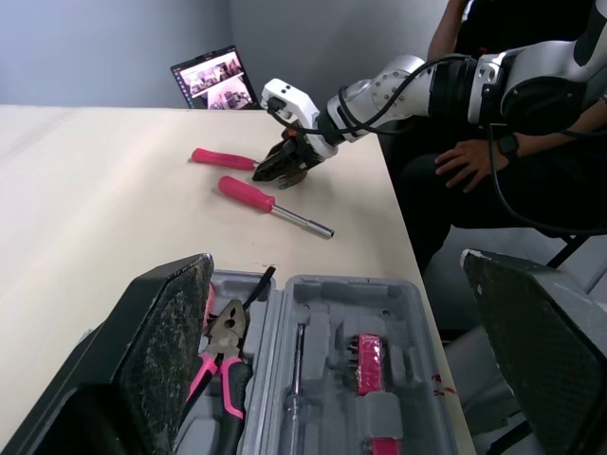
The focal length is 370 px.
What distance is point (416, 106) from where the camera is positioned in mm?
379

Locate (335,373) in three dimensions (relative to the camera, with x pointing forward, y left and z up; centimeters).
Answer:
(27.3, -2.2, -10.8)

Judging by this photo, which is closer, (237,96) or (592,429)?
(592,429)

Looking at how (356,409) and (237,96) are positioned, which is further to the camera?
(237,96)

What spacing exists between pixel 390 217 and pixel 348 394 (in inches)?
9.16

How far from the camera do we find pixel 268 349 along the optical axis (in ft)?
0.916

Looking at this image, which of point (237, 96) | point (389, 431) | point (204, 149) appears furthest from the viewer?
point (237, 96)

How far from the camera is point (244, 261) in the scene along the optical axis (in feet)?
1.228

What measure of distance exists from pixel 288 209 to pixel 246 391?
238 millimetres

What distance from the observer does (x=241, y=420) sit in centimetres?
23.9

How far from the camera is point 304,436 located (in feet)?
0.778

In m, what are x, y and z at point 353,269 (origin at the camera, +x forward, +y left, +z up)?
(0.368, -0.047, -0.041)

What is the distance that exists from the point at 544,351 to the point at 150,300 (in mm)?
75

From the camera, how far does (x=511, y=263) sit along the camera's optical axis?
84mm

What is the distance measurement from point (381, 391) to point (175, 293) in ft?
0.708

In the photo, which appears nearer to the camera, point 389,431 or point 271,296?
point 389,431

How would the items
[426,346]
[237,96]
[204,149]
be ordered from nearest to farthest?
[426,346] → [204,149] → [237,96]

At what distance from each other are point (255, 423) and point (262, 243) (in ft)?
0.647

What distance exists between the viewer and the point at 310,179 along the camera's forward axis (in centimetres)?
50.4

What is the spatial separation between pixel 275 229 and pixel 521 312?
350mm

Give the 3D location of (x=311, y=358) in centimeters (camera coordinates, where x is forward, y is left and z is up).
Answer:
(27.7, -0.5, -9.8)

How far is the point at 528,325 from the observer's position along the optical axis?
0.246 feet

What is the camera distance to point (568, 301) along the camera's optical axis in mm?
67
